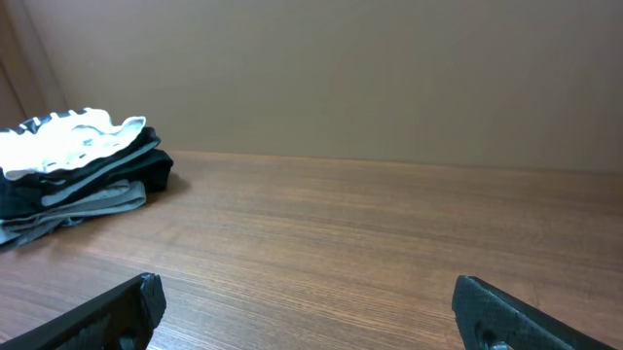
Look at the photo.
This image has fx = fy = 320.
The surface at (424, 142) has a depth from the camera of 57.2 cm.
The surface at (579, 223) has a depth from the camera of 39.1 cm.
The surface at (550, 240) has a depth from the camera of 37.0 cm.
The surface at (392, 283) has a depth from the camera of 33.7 cm.
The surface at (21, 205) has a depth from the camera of 46.3 cm.
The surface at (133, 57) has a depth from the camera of 73.7 cm.
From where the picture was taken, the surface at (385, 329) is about 28.9 cm away.
